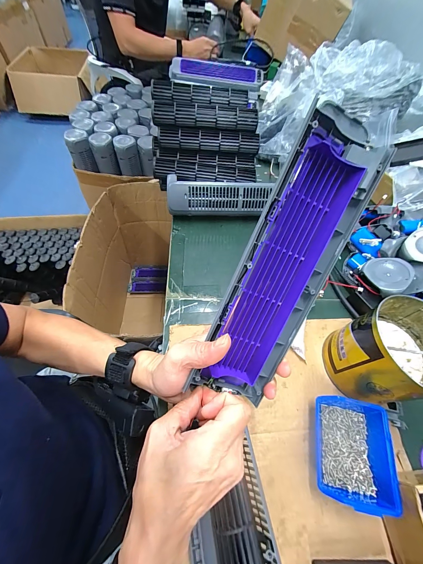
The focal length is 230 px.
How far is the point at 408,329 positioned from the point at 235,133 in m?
0.488

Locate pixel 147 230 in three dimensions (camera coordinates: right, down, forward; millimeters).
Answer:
(-280, -228, 1019)

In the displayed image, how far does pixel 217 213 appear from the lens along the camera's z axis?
0.508m

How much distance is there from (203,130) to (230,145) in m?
0.068

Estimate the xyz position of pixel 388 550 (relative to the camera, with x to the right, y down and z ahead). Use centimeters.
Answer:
(20.6, 31.3, 27.0)

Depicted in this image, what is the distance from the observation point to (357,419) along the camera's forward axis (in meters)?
0.323

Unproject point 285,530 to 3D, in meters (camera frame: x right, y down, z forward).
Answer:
(0.087, 0.290, 0.271)

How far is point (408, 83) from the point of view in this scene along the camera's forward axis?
0.626m

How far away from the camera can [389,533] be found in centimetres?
27.4

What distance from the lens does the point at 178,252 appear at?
473 millimetres

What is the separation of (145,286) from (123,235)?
264 mm

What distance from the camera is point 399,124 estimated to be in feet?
2.419

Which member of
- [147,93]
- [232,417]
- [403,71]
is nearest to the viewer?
[232,417]

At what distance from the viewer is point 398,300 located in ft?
1.052

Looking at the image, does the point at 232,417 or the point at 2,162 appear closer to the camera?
the point at 232,417

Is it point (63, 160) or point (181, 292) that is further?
point (63, 160)

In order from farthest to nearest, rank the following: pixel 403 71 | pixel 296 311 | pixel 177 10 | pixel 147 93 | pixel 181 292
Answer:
pixel 177 10
pixel 147 93
pixel 403 71
pixel 181 292
pixel 296 311

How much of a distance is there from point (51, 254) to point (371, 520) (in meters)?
1.174

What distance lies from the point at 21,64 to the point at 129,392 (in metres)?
2.283

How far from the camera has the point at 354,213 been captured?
20.8 cm

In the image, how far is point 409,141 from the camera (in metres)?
0.603

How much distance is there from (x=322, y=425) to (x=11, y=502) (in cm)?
33.7

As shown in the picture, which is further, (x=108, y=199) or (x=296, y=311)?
(x=108, y=199)
